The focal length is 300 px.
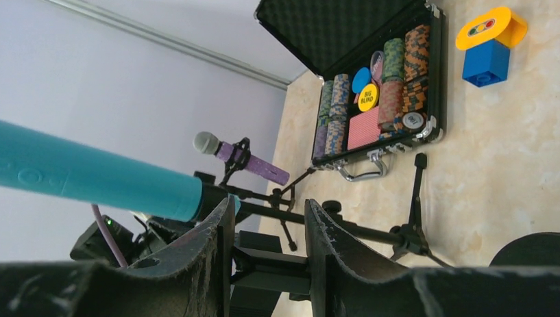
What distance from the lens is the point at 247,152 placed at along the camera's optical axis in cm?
67.8

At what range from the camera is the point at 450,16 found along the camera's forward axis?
1.425ft

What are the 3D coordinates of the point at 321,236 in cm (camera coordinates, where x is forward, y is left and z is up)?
(9.5, -1.3, -2.5)

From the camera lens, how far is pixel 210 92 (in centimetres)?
95.6

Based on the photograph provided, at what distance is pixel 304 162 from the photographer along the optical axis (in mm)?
751

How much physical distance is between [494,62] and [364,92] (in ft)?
0.758

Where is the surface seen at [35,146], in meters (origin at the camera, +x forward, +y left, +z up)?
(0.152, 0.127, 0.006)

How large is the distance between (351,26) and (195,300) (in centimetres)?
57.8

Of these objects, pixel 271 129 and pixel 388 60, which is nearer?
pixel 388 60

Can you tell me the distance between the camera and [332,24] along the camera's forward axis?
0.567 meters

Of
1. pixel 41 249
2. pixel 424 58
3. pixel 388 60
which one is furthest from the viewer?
pixel 41 249

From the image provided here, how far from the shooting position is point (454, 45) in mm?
413

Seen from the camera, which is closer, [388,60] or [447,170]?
[447,170]

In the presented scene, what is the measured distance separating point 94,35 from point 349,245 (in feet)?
3.305

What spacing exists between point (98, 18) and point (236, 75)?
0.418m

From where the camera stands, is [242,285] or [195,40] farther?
[195,40]

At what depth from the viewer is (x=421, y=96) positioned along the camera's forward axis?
15.87 inches

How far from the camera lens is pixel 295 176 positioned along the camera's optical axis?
782 millimetres

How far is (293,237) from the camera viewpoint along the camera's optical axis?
27.75 inches

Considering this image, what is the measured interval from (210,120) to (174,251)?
900mm

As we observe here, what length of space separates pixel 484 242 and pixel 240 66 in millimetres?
855

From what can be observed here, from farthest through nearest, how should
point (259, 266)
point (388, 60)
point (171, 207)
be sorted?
point (388, 60) → point (171, 207) → point (259, 266)

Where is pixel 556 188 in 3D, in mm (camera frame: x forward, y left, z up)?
(266, -252, -27)
